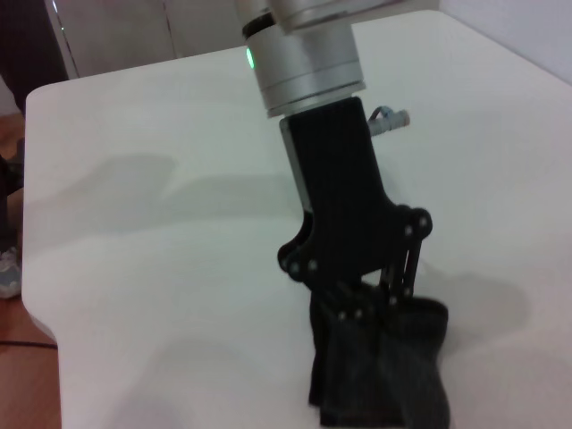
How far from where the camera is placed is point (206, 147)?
1.834ft

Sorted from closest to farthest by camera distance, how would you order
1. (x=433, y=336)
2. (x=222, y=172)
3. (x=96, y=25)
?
(x=433, y=336) → (x=222, y=172) → (x=96, y=25)

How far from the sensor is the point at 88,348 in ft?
1.215

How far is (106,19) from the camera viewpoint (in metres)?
1.586

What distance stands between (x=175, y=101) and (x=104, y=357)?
35.7 centimetres

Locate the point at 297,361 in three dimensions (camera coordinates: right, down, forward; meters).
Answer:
(0.004, 0.095, 0.354)

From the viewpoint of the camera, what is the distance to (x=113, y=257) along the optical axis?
1.436 ft

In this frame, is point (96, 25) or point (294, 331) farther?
point (96, 25)

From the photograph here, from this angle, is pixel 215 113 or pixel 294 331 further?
pixel 215 113

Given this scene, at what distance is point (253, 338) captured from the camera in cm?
37.0

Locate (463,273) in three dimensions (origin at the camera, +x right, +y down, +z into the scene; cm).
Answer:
(13.0, 4.3, 41.1)

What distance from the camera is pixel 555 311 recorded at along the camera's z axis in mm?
380

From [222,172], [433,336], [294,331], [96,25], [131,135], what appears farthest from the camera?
[96,25]

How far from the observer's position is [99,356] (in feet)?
1.196

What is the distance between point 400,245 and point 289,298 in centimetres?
12.5

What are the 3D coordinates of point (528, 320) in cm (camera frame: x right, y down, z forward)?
(16.2, 7.1, 37.5)

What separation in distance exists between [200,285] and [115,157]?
0.684 feet

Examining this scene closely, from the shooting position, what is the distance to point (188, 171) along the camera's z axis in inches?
20.77

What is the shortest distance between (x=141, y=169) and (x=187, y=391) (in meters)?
0.259

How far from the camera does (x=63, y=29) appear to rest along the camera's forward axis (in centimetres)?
158.1

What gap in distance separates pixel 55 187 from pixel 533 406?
43.5 centimetres

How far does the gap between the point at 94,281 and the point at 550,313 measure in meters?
0.333

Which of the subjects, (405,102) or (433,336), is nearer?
(433,336)
